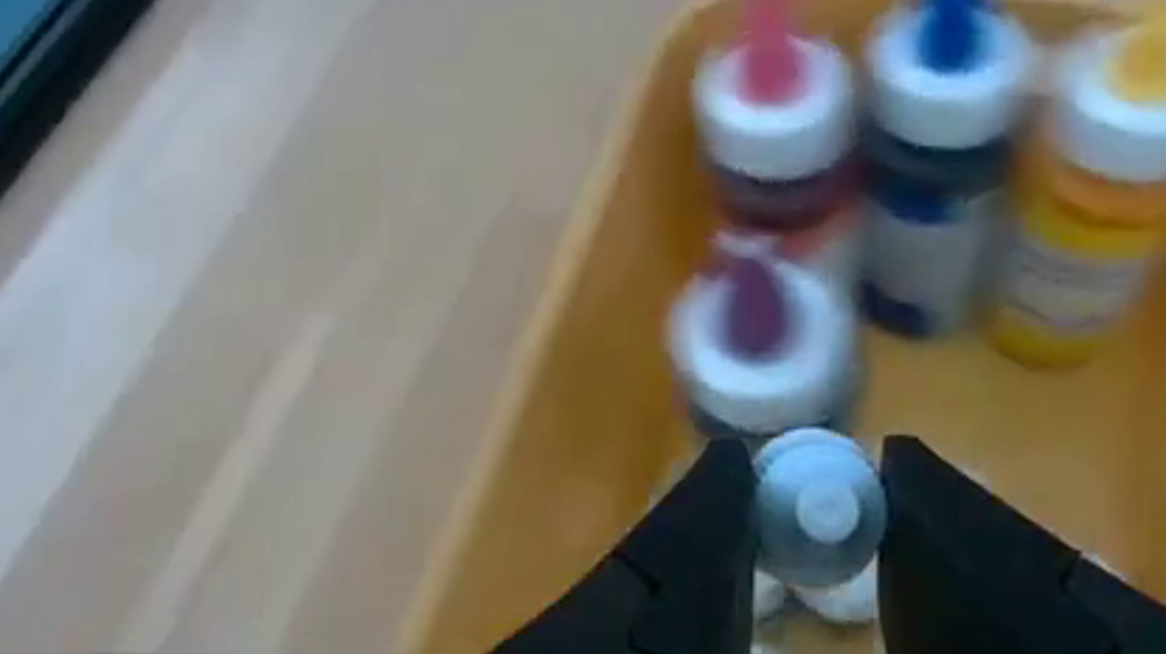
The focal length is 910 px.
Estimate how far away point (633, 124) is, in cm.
19.9
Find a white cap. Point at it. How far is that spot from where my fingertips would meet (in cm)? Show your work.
Where the fingertips would meet: pixel (786, 481), depth ≈ 11.0 cm
White cap: pixel (939, 108), depth ≈ 17.0 cm
Forward = object depth - fingertip depth = 17.0 - 11.0 = 6.0 cm
Right of the fingertips ≈ 3.5 cm
Down from the fingertips ≈ -5.9 cm
Distance = √(forward² + right² + down²) = √(6.0² + 3.5² + (-5.9)²) = 9.1 cm
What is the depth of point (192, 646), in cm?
24.8
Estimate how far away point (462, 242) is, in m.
0.300
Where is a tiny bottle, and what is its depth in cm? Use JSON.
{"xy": [1139, 113], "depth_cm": 16.3}
